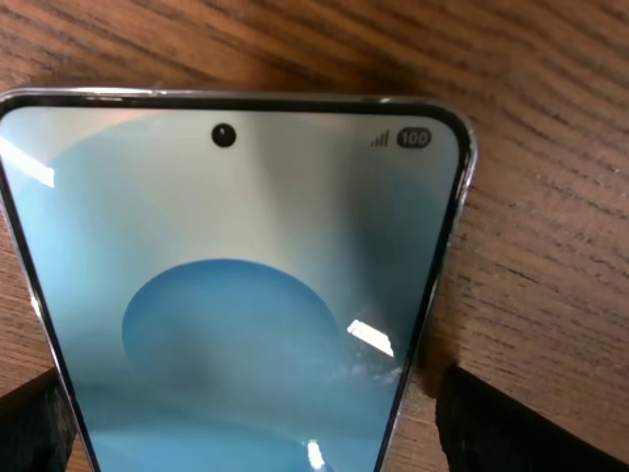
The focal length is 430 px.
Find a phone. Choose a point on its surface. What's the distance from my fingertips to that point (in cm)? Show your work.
Where the fingertips would meet: pixel (261, 388), depth ≈ 9.5 cm
Phone: pixel (231, 220), depth ≈ 6.9 cm
Forward = object depth − fingertip depth = 6.9 − 9.5 = -2.6 cm
Right of the fingertips ≈ -0.5 cm
Down from the fingertips ≈ -3.6 cm
Total distance = √(forward² + right² + down²) = √((-2.6)² + (-0.5)² + (-3.6)²) = 4.5 cm
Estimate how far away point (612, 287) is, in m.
0.082
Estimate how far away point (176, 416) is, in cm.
9.4
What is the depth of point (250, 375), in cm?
8.8
